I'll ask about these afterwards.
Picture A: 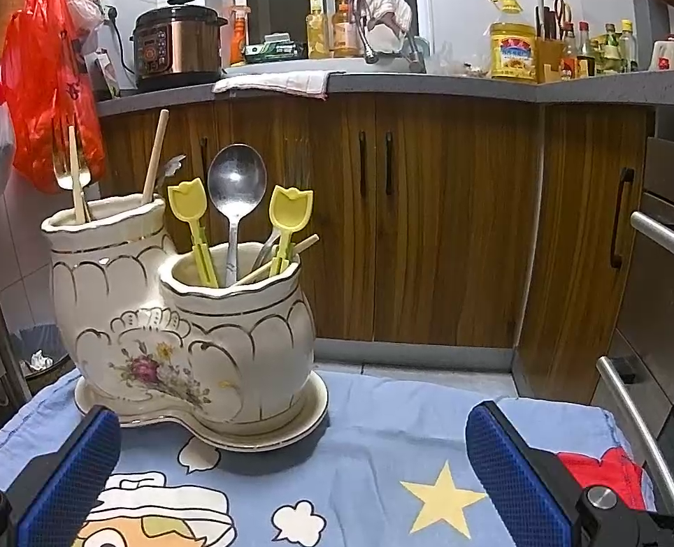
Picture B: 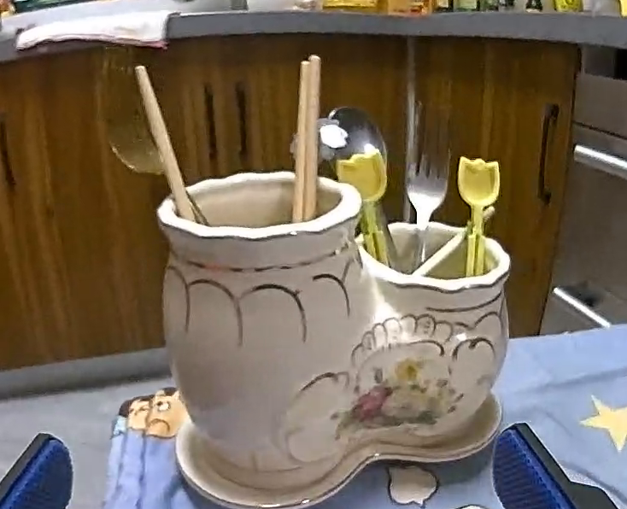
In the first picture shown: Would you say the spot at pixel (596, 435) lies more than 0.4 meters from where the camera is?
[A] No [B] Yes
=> A
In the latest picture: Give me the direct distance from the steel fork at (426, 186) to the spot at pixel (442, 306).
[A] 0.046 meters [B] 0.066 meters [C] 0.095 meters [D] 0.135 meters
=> C
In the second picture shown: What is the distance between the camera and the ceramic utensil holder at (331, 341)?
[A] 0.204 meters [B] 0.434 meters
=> A
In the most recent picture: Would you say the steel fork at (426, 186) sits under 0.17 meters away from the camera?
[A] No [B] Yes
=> A
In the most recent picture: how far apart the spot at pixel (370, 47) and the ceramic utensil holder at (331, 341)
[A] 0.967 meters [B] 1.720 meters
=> A
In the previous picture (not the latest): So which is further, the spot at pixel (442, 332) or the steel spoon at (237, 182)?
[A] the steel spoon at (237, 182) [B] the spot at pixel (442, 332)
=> B
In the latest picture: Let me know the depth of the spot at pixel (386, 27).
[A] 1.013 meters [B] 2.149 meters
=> A
